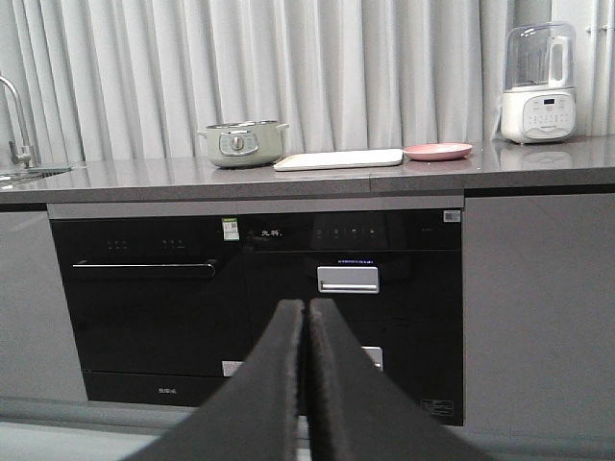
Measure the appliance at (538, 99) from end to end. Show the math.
Physical span ≈ 36.6 cm
Edges: (538, 24), (538, 142)
Span in the image = 142 - 24 = 118 px
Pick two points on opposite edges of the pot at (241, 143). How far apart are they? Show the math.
Physical span ≈ 24.2 cm
Edges: (207, 147), (282, 140)
Span in the image = sqrt((282 - 207)^2 + (147 - 140)^2) = 75 px
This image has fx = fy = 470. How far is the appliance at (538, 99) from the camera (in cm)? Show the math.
Depth = focal length * physical span / span in the image = 470 * 36.6 / 118 = 145.8 cm
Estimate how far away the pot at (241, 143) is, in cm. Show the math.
Depth = focal length * physical span / span in the image = 470 * 24.2 / 75 = 151.7 cm
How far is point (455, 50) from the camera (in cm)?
168.3
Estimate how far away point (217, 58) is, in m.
1.846
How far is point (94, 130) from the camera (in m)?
2.066
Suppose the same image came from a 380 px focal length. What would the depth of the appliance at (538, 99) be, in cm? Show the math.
Depth = focal length * physical span / span in the image = 380 * 36.6 / 118 = 117.9 cm
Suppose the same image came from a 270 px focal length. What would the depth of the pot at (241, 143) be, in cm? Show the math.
Depth = focal length * physical span / span in the image = 270 * 24.2 / 75 = 87.1 cm
